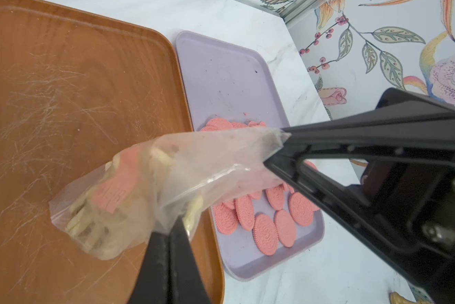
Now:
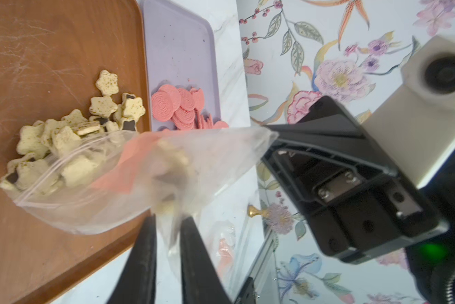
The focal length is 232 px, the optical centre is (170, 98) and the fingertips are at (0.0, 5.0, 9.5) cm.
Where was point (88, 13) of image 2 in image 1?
[119, 56]
